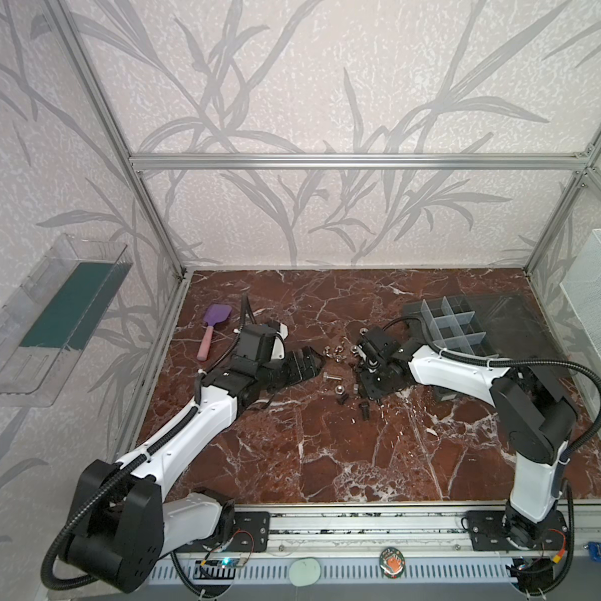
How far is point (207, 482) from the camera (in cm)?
81.2
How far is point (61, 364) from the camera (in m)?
0.618
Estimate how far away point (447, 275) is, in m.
1.232
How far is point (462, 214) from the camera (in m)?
1.132
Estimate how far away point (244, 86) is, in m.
0.850
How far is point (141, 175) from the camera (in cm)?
99.1
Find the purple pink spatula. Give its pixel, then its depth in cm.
(214, 314), 110.1 cm
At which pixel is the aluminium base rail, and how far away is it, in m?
(350, 545), 0.738 m
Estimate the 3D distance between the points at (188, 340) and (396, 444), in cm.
64.5
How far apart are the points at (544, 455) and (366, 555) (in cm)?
43.7
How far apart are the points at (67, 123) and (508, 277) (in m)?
1.258
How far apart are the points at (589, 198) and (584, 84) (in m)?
0.294
